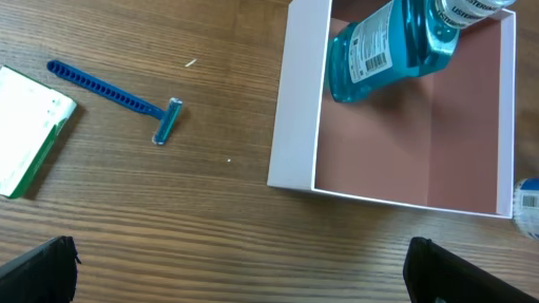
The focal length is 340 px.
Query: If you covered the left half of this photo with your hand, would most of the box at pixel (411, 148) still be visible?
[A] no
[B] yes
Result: [B] yes
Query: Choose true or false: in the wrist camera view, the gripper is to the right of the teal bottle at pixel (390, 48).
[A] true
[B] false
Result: [B] false
